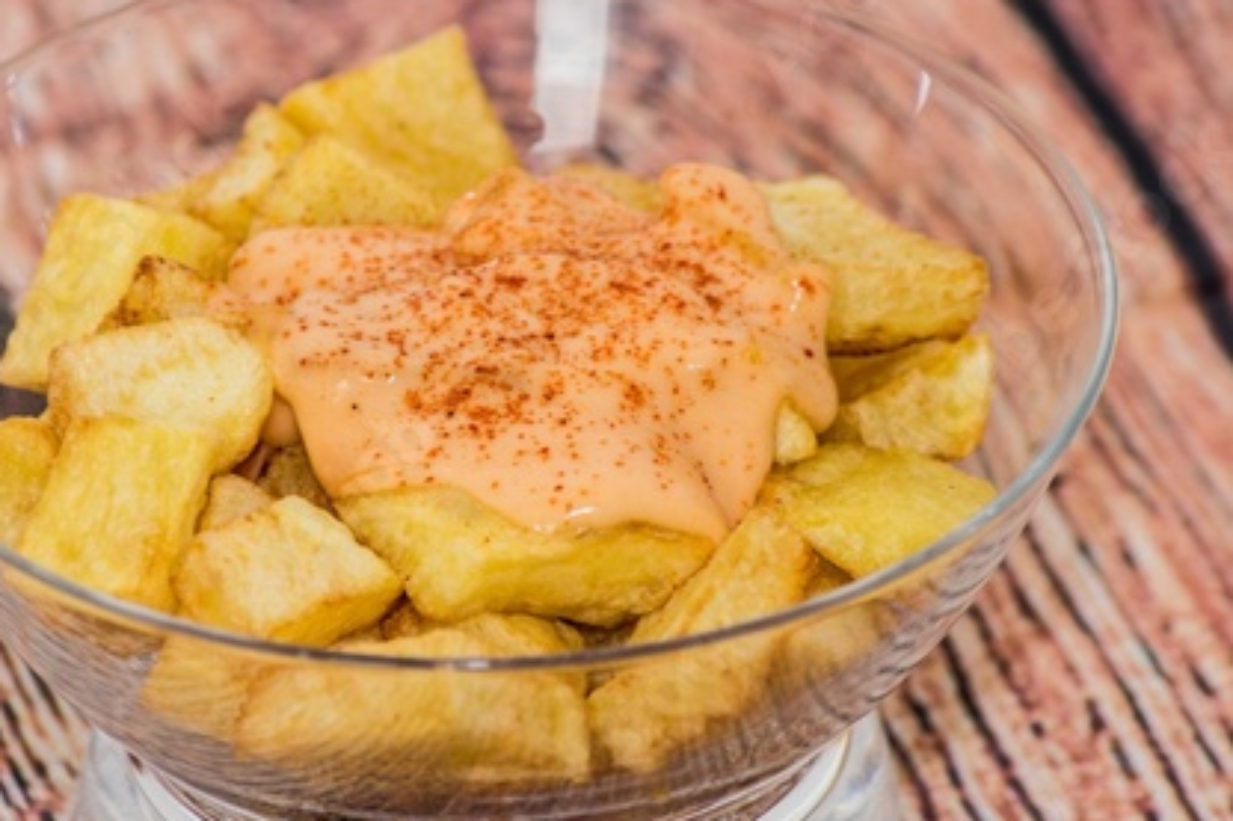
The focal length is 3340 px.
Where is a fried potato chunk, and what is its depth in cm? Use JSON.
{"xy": [517, 558], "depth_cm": 38.2}
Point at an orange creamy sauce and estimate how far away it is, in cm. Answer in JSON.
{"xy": [546, 351], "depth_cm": 41.2}
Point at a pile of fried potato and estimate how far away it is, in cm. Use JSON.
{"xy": [434, 555], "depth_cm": 38.5}
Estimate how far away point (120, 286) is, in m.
0.438
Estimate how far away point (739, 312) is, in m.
0.424
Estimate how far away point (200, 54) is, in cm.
50.9
